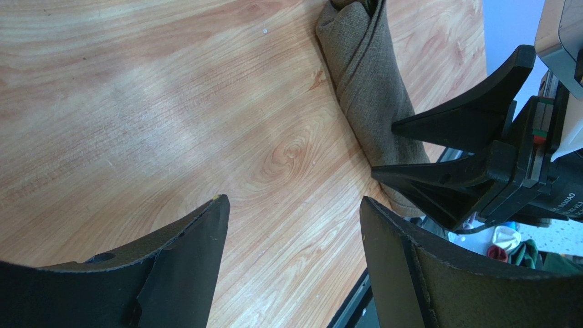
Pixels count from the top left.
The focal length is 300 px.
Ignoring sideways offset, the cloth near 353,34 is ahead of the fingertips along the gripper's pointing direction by 15 centimetres.
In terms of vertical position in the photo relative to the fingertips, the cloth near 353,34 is further up.
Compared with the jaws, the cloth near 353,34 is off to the right.
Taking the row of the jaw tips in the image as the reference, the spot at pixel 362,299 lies below it.
